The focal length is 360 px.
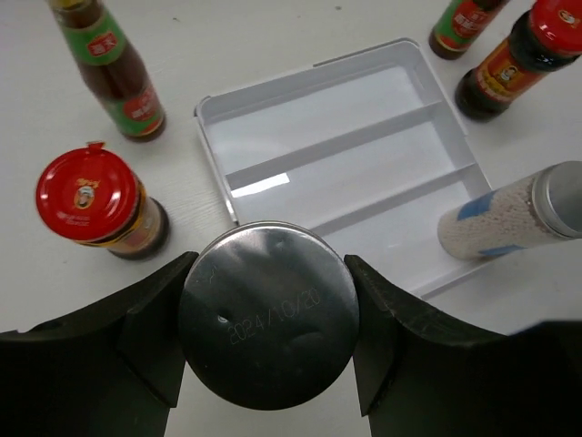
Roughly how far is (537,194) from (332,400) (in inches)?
10.17

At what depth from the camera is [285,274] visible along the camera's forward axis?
0.108m

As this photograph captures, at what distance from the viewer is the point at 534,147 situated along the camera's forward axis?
0.442 m

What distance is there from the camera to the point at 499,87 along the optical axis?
38.5 centimetres

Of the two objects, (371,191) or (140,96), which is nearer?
(140,96)

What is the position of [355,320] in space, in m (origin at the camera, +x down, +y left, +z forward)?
(0.030, -0.022, 0.109)

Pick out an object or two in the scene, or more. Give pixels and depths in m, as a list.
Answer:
- silver-capped shaker (268, 314): 0.107 m
- slim dark bottle (114, 77): 0.287 m
- red-lidded jar (91, 200): 0.238 m
- white tray (364, 173): 0.404 m

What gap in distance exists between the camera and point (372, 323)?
10.0 centimetres

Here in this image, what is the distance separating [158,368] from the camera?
10.3 cm

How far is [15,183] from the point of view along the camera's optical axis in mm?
367

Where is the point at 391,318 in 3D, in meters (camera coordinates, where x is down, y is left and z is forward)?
(0.022, -0.025, 0.082)

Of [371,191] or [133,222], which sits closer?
[133,222]

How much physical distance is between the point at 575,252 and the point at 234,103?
0.430m

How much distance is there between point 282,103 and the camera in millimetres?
410

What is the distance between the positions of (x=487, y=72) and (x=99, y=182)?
0.403 m

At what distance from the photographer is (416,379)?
0.067 meters

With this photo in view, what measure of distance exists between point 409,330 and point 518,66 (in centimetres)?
39.4

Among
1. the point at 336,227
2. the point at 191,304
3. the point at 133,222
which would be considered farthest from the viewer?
the point at 336,227
